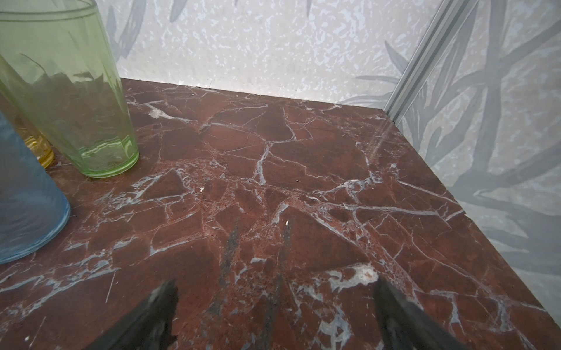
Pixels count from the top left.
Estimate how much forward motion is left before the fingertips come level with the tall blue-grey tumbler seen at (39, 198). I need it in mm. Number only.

68

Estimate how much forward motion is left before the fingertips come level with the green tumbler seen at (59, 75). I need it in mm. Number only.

98

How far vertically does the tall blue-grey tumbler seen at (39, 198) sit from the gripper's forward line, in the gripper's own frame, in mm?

up: 5

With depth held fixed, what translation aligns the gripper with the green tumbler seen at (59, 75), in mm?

left: 152 / up: 84

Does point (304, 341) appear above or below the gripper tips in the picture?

below

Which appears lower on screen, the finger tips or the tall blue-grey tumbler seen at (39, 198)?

the finger tips

